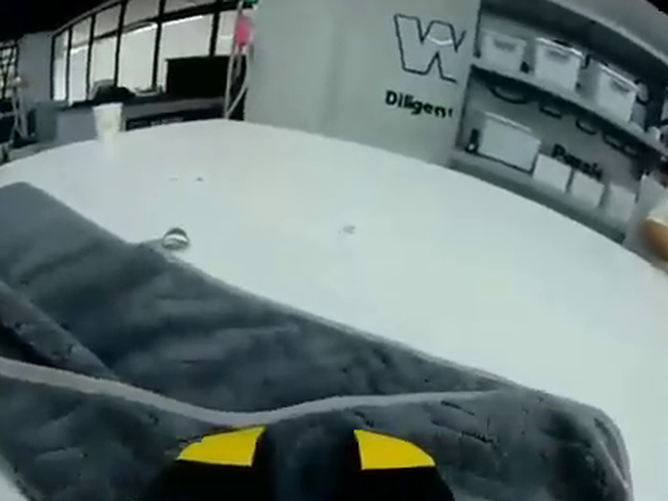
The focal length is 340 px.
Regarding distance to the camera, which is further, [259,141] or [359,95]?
[359,95]

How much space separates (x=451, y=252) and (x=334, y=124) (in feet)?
7.846

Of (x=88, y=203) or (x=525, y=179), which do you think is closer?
(x=88, y=203)

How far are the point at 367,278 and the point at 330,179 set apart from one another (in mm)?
260

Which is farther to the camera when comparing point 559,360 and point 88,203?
point 88,203

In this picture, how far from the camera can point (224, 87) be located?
269.2 cm

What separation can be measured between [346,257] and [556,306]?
0.209 meters

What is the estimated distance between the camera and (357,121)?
2454 millimetres

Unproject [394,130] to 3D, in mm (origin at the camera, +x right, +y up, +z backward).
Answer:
(469, 907, -2410)

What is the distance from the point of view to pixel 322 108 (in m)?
2.456

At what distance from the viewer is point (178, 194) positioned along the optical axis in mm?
347

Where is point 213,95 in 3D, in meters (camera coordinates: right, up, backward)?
(-0.970, 1.327, -2.484)

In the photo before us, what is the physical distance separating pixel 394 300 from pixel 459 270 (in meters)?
0.097

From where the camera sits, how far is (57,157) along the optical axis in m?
0.469

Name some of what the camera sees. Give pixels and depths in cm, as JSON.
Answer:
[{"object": "towel", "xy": [246, 360], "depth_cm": 15.0}]

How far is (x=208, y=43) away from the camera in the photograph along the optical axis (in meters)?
3.143

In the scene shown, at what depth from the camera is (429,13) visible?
1.969 metres

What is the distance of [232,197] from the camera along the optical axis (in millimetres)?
356
